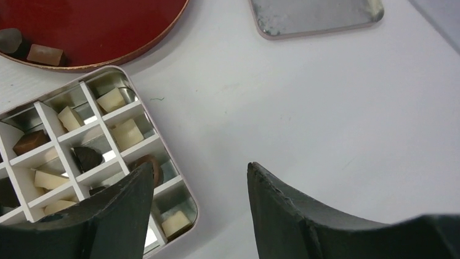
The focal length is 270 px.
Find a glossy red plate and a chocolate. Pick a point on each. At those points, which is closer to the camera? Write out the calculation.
Glossy red plate: pixel (104, 23), depth ≈ 33.6 cm
Chocolate: pixel (88, 156), depth ≈ 27.4 cm
Comparison: 27.4 < 33.6
Closer to the camera: chocolate
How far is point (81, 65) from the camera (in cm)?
31.8
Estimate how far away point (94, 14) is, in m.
0.338
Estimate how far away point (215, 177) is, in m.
0.304
